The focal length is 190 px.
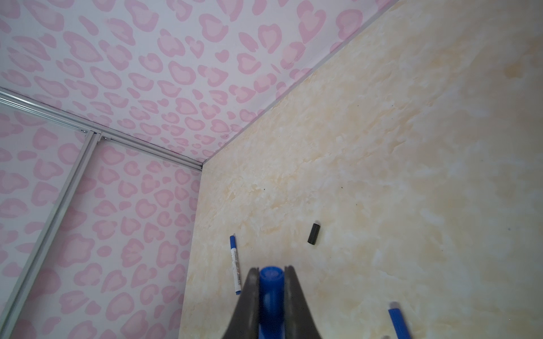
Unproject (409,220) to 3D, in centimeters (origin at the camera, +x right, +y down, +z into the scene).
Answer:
(19.0, 6.4, 25.9)

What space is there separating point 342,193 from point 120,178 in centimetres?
79.0

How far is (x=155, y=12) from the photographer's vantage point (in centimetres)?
42.0

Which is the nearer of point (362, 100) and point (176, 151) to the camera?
point (362, 100)

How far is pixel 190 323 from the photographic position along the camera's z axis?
1.904ft

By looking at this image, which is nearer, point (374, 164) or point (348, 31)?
point (374, 164)

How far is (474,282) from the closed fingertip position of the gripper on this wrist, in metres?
0.25

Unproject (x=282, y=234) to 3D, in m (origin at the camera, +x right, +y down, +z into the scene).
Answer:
(0.027, 0.131, 0.416)

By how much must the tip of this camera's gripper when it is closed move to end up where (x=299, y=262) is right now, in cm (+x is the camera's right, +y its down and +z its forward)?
(5.9, 11.5, 27.0)

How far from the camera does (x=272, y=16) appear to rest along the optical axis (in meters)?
0.43

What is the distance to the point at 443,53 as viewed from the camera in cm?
28.7

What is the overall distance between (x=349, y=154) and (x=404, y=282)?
19.7 cm

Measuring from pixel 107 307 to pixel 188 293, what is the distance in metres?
0.24

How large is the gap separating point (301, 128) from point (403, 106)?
8.28 inches

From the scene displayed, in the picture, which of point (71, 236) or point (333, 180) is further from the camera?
point (71, 236)

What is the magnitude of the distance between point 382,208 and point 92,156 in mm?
899

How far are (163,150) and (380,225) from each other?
85.4 cm

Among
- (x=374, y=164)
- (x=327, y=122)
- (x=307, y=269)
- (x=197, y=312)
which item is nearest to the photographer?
(x=374, y=164)

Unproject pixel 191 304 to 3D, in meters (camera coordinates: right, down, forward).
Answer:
(-0.252, 0.403, 0.609)

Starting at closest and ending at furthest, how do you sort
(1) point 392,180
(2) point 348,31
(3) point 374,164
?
(1) point 392,180
(3) point 374,164
(2) point 348,31

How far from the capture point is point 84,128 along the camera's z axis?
2.191 ft

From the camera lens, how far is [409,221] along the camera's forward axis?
25.9 cm

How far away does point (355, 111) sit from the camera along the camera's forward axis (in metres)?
0.37

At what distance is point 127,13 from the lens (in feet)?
1.38

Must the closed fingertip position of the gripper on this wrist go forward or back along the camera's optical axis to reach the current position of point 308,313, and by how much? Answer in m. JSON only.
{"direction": "back", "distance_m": 0.029}

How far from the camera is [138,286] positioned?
65.5 cm

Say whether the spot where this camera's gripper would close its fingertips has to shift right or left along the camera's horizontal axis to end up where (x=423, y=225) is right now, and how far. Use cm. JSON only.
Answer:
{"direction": "right", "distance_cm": 20.1}
